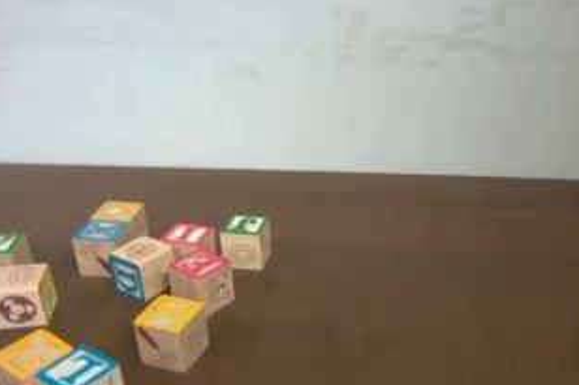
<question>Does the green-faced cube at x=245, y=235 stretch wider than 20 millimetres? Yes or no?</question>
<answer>yes</answer>
